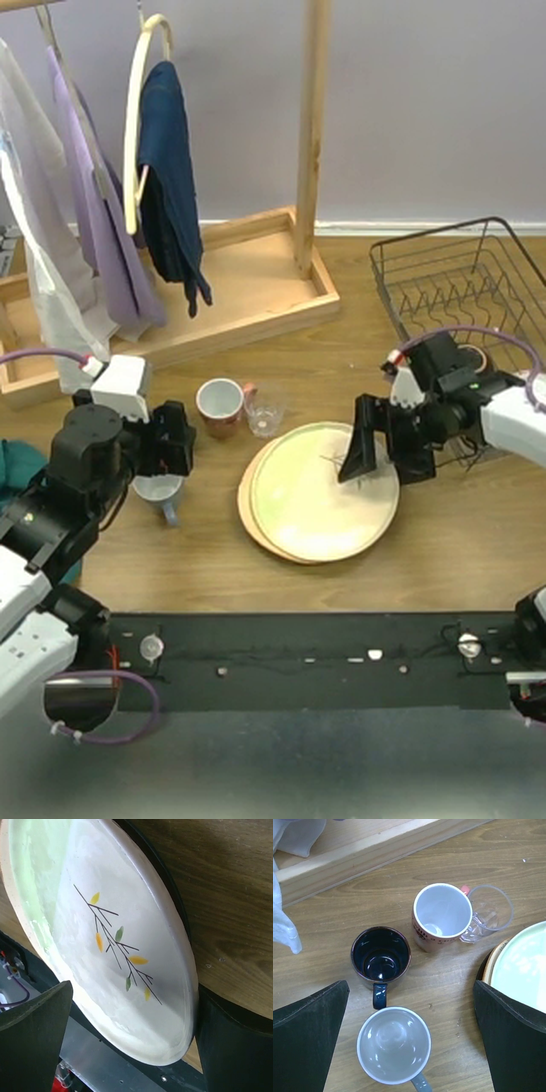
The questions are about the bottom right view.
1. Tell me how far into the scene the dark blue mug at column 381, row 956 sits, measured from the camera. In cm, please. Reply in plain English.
Depth: 30.1cm.
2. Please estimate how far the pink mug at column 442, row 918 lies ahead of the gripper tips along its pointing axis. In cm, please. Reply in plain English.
16.1cm or so.
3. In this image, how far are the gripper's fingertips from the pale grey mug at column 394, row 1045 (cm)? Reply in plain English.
Estimated at 15.8cm.
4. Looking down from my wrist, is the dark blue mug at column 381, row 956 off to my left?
yes
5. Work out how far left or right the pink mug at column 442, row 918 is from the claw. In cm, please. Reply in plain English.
Best guess: 3.8cm right.
